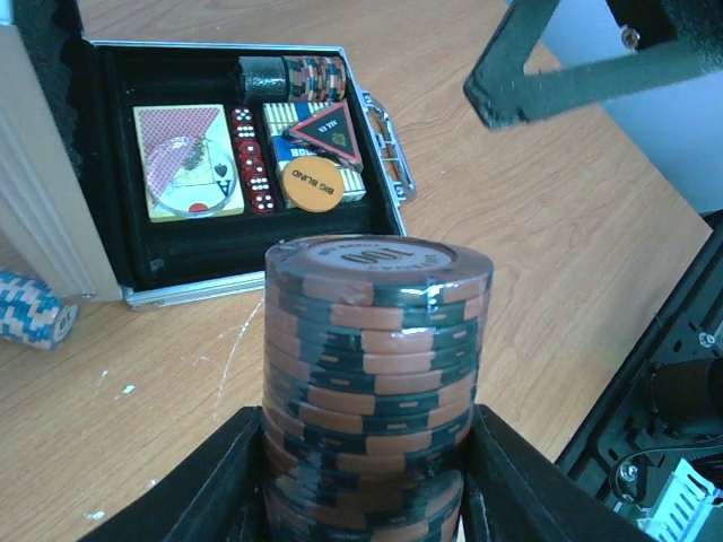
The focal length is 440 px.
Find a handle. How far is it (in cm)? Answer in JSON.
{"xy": [388, 140], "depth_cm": 41.1}
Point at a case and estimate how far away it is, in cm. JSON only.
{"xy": [174, 262], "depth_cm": 30.6}
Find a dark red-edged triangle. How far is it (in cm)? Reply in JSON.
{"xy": [328, 130], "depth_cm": 35.6}
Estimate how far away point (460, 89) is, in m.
0.475
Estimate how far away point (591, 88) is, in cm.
12.0
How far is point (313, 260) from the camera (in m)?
0.071
